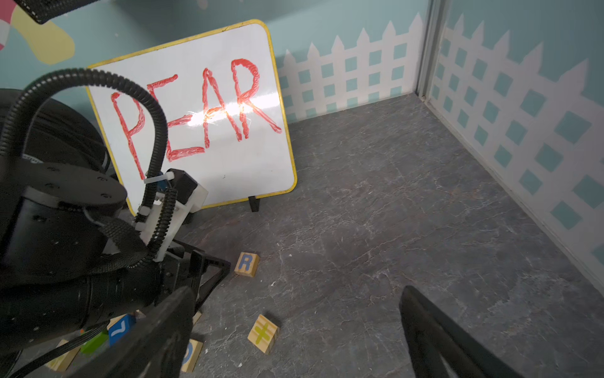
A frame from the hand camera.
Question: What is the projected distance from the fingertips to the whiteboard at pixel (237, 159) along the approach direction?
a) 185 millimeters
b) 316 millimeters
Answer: b

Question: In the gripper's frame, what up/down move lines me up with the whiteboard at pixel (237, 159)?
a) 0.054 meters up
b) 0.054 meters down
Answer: b

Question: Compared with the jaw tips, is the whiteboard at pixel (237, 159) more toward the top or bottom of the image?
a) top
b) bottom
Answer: a

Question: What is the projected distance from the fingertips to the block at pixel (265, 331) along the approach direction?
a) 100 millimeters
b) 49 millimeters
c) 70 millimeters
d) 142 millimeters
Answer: a

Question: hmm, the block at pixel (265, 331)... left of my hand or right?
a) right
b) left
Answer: b

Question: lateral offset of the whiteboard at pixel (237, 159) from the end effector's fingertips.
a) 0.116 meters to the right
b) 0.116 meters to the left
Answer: b

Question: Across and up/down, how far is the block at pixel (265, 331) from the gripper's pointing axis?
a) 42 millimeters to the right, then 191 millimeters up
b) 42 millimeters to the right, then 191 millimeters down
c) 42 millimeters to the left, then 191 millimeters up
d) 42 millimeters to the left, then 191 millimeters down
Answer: d

